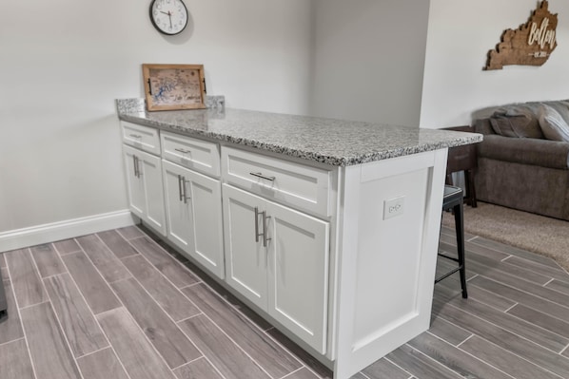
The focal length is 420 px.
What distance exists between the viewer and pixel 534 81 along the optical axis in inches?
176

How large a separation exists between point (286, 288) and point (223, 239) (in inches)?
20.3

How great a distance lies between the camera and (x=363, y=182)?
1.42 meters

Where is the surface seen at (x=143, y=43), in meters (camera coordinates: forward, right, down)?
(2.99, -1.02, -1.06)

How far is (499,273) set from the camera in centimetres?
247

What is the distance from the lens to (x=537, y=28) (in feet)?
13.6

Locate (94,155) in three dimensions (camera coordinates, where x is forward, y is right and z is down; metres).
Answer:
(3.00, -1.38, -0.25)

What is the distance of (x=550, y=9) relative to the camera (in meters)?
4.30

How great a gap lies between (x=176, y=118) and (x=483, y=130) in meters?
2.81

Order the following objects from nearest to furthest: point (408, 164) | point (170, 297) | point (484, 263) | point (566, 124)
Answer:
point (408, 164)
point (170, 297)
point (484, 263)
point (566, 124)

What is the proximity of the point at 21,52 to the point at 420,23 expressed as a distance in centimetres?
273

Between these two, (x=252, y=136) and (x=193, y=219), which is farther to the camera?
(x=193, y=219)

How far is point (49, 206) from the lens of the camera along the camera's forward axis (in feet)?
9.49

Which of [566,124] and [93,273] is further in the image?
[566,124]

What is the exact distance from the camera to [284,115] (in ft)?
8.95

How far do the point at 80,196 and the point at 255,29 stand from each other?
193 centimetres

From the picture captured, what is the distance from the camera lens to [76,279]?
2398mm

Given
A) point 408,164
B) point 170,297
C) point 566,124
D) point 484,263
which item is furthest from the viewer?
point 566,124

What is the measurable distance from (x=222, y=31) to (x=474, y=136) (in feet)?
7.49

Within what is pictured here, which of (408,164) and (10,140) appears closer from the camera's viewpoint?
(408,164)

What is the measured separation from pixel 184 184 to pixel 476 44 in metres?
2.79

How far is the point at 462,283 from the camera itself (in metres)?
2.17

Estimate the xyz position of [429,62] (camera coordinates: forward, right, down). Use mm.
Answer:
(3173, 1106, -972)
